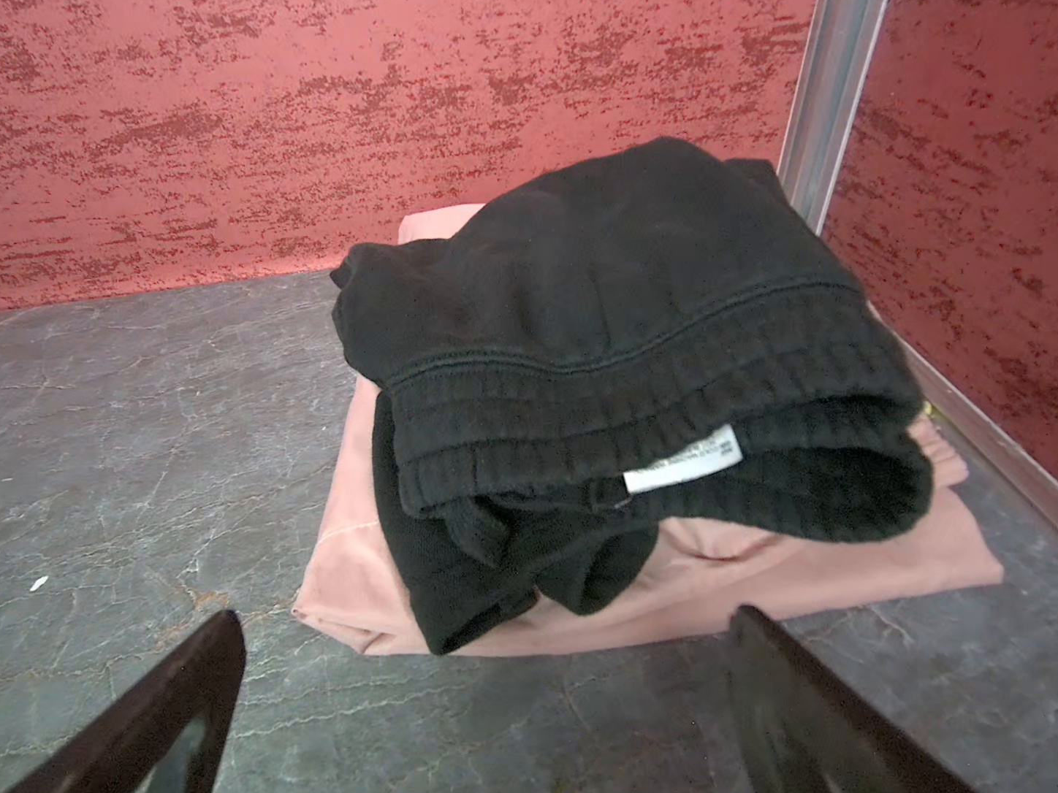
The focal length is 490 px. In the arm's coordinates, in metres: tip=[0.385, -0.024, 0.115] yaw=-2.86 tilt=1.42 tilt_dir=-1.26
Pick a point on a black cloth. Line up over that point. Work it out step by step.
Black cloth: at (638, 307)
Spot straight below the gripper: below the picture
Error right in the picture ≈ 0.063 m
Error up in the picture ≈ 0.114 m
Picture right, in the arm's axes = (cos(yaw), sin(yaw)) = (cos(-2.86), sin(-2.86)) = (-0.961, -0.278)
Picture up, in the arm's axes = (-sin(yaw), cos(yaw)) = (0.278, -0.961)
Move = error right × picture right + error up × picture up = 0.063 × (-0.961, -0.278) + 0.114 × (0.278, -0.961) = (-0.029, -0.127) m
Goal = tip + move = (0.385, -0.024) + (-0.029, -0.127) = (0.356, -0.151) m
Distance to move = √((-0.029)² + (-0.127)²) = 0.130 m
Lined up already (within 0.02 m)? 0.130 ≥ 0.02, so no
